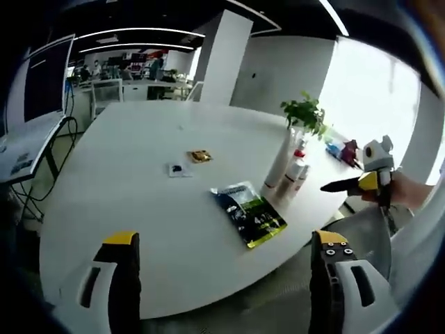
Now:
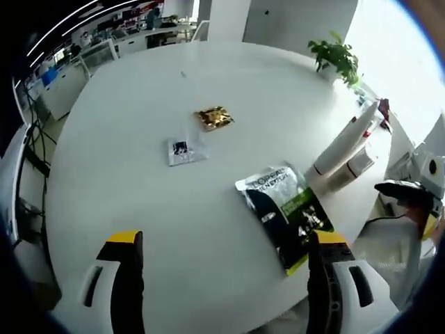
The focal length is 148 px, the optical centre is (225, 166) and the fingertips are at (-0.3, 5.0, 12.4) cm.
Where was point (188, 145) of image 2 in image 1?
[182, 168]
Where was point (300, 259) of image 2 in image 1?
[258, 240]
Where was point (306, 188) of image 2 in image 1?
[260, 196]
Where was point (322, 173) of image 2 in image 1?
[271, 186]
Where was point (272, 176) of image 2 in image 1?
[235, 188]
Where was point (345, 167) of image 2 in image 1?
[284, 177]
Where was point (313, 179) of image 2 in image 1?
[265, 191]
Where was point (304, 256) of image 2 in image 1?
[261, 237]
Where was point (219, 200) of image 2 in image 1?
[198, 200]
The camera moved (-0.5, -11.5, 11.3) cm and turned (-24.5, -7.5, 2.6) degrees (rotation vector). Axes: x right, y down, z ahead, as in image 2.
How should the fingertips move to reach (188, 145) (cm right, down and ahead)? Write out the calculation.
Same point in image 1: (182, 168)
Lens distortion: small
Corrected for the turn = (182, 168) rotated by (24.5, 7.5, -2.6) degrees = (198, 104)
Disparity in y = 104 - 145 = -41 px
Pixels from centre = 104 - 166 = -62 px
Depth = (focal length · move down - pixels from centre · move ahead) / disparity = (148 · (-11.5) - (-62) · 11.3) / (-41) = (-1702 - (-700.6)) / (-41) = -1001.4 / (-41) = 24.4 cm
Right of the camera ≈ -6.3 cm
Down from the camera ≈ -3.7 cm
From the fingertips = (right, down, depth) - fingertips = (-6.3, -3.7, 24.4) - (-0.3, 5.0, 12.4) = (-6.0, -8.7, 12.0) cm
Between the fingers? no
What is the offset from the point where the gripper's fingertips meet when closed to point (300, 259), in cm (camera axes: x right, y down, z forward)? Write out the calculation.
Same point in image 1: (258, 240)
Lens distortion: too large to triangulate
Estimated depth ≈ 16.2 cm
Right of the camera ≈ 10.8 cm
Down from the camera ≈ 13.5 cm
From the fingertips = (right, down, depth) - fingertips = (10.8, 13.5, 16.2) - (-0.3, 5.0, 12.4) = (11.1, 8.5, 3.8) cm
Between the fingers? no
